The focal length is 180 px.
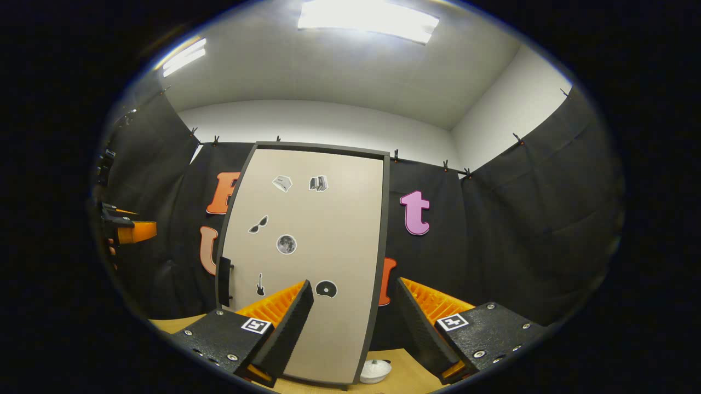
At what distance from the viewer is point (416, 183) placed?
1.104 meters

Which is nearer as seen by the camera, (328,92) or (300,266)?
(300,266)

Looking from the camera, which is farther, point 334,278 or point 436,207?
point 436,207

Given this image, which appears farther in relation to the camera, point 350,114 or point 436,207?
point 350,114

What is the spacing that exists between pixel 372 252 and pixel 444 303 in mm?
285

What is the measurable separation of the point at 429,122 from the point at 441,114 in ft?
0.718

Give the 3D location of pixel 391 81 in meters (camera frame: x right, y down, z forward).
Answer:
(0.410, -1.402, 1.369)

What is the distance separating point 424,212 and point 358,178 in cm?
73.6

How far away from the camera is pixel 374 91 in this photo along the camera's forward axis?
60.87 inches

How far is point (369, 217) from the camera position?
395mm

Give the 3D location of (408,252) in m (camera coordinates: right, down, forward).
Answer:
(0.315, 0.324, 0.908)

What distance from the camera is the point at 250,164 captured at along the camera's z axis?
408 millimetres

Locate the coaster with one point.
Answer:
[374, 371]

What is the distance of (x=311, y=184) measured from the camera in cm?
40.9

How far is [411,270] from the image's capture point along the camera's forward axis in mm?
866

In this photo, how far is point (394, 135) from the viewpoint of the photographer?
161.4cm

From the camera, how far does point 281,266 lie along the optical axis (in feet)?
1.071

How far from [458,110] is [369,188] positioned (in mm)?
1991

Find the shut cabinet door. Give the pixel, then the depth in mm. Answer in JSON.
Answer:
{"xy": [307, 258], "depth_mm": 343}
